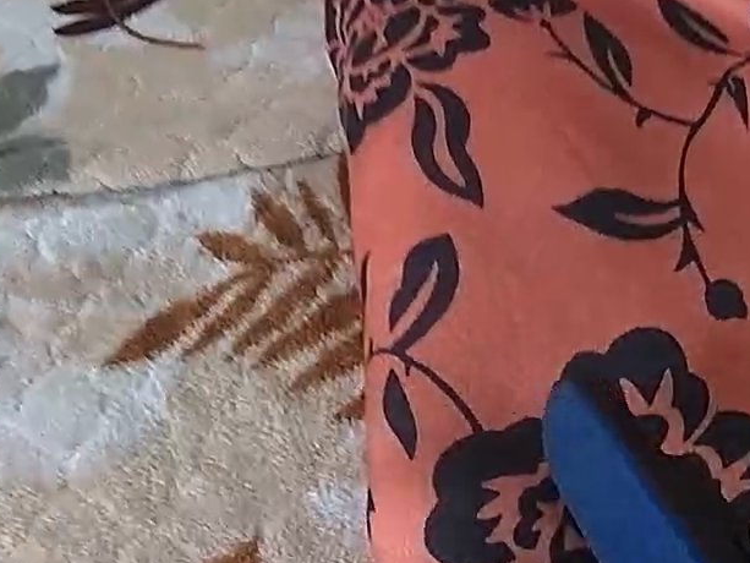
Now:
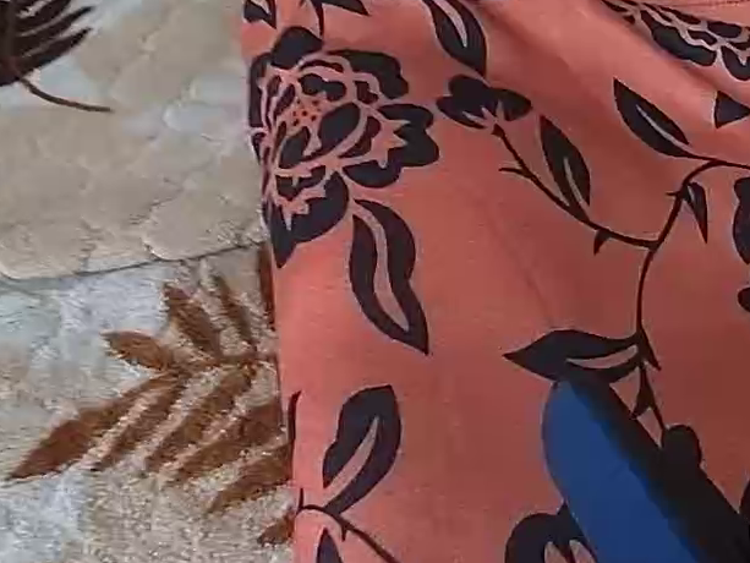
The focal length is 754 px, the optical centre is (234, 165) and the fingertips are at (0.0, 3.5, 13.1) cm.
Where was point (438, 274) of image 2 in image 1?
[491, 140]
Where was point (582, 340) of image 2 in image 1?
[627, 200]
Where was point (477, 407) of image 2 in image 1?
[529, 254]
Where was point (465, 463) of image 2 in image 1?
[519, 304]
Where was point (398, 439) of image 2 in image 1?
[456, 282]
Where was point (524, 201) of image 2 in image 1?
[570, 81]
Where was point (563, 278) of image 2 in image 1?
[607, 147]
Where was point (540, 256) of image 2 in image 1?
[585, 128]
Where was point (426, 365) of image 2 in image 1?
[481, 216]
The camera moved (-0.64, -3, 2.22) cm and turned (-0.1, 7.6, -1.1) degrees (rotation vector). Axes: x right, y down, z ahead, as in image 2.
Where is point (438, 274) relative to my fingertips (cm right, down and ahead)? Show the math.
Match in image 1: (491, 140)
Lens distortion: small
Without the rotation = (491, 140) rotated by (0.1, -7.6, 1.1) degrees = (384, 143)
Disparity in y = 143 - 274 = -131 px
Pixels from centre = 143 - 165 = -22 px
Depth = (focal length × move down - pixels from centre × move ahead) / disparity = (754 × (-3) - (-22) × 2.22) / (-131) = (-2262 - (-48.84)) / (-131) = -2213.16 / (-131) = 16.9 cm
Right of the camera = (x - centre x) × depth / focal length = (438 - 234) × 16.9 / 754 = 4.6 cm
Down from the camera = (y - centre y) × depth / focal length = (274 - 165) × 16.9 / 754 = 2.4 cm
From the fingertips = (right, down, depth) - fingertips = (4.6, 2.4, 16.9) - (0.0, 3.5, 13.1) = (4.6, -1.1, 3.8) cm
Between the fingers? no
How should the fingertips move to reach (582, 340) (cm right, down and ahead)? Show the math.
Match in image 1: (627, 200)
Lens distortion: too large to triangulate
Estimated depth ≈ 15.4 cm
Right of the camera ≈ 7.9 cm
Down from the camera ≈ 4.0 cm
From the fingertips = (right, down, depth) - fingertips = (7.9, 4.0, 15.4) - (0.0, 3.5, 13.1) = (7.9, 0.5, 2.3) cm
Between the fingers? no
